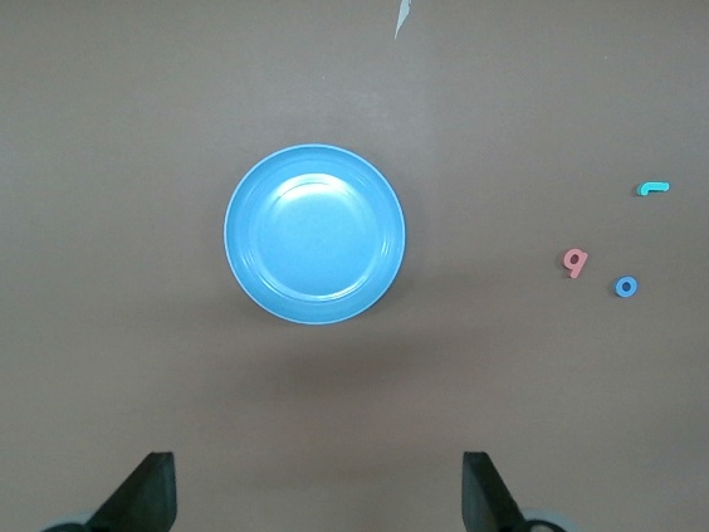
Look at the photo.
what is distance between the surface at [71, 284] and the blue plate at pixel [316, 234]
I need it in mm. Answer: 290
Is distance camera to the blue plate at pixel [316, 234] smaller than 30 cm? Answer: Nope.
